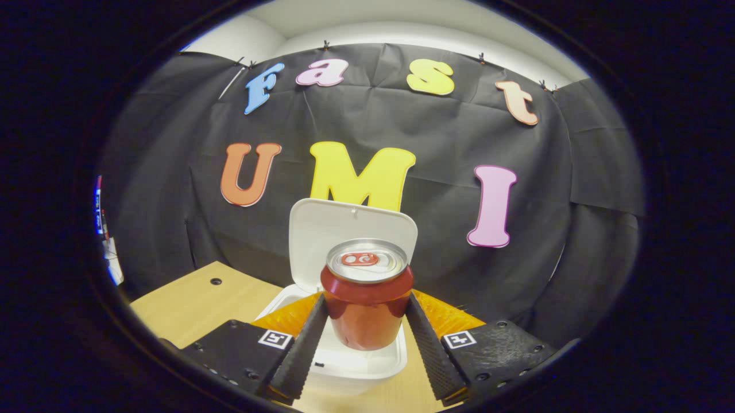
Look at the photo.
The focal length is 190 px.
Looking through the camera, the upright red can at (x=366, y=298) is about nine centimetres away.
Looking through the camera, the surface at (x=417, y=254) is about fifty-seven centimetres away.
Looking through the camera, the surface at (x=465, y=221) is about fifty-three centimetres away.
